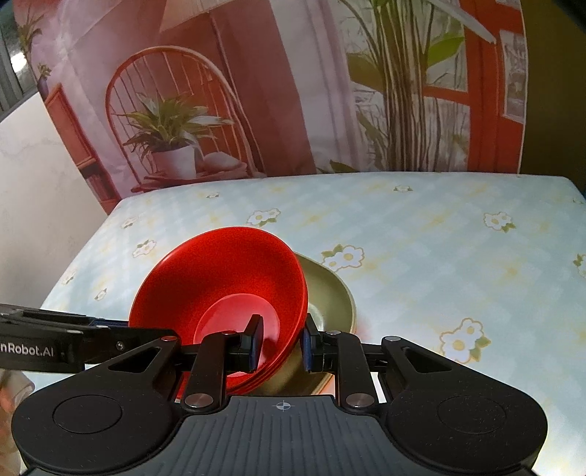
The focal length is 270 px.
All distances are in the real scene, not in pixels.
1. I'm wondering how far the spot at (44, 263) is from the spot at (345, 167).
1217 mm.
2. I'm wondering how far the spot at (310, 167) is from the spot at (108, 284).
417 mm.
3. I'm wondering how far the spot at (253, 341) is from the spot at (159, 212).
450 mm.
4. How much distance separates the camera from the spot at (159, 212)?
482 mm.
5. Which is farther away in this picture, the spot at (310, 167) or the spot at (459, 224)?
The spot at (310, 167).
6. Please report the distance between the lens and the spot at (345, 167).
481 mm.
7. Under 200 mm from the camera, the spot at (253, 341)?
Yep.
8. What depth would a depth sensor at the camera report for the spot at (108, 284)?
368 mm.
